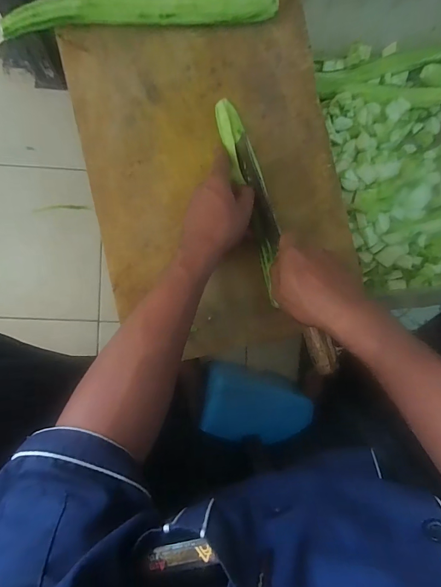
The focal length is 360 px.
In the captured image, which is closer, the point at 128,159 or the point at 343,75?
the point at 128,159

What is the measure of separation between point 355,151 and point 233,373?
1.383 feet

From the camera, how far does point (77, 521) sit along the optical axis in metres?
0.216

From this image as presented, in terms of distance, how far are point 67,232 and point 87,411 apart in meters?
0.540

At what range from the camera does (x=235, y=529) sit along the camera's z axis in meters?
0.258

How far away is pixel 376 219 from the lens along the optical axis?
574 millimetres

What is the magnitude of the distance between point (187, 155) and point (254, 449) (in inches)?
15.42

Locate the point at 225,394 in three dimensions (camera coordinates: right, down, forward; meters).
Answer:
(0.007, 0.173, 0.590)

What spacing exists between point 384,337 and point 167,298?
200 millimetres

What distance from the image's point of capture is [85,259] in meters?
0.732

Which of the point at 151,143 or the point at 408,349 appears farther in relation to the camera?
the point at 151,143

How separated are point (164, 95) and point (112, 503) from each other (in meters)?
0.479

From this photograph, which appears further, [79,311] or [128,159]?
[79,311]

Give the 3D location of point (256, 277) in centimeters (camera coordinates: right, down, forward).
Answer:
(4.7, -1.9, 47.9)

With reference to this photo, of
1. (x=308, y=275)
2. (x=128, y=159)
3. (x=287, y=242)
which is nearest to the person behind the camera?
(x=308, y=275)

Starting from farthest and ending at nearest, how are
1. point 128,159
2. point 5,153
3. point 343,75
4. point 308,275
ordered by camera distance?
1. point 5,153
2. point 343,75
3. point 128,159
4. point 308,275

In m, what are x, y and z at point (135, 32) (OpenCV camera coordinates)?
(-0.112, -0.336, 0.485)

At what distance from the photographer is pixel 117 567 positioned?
189 mm

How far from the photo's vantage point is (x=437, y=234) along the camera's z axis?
0.633 m

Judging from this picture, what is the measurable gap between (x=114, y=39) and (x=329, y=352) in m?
0.484

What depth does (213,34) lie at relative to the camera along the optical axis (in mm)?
495

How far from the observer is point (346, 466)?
387mm

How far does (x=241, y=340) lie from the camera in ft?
1.578
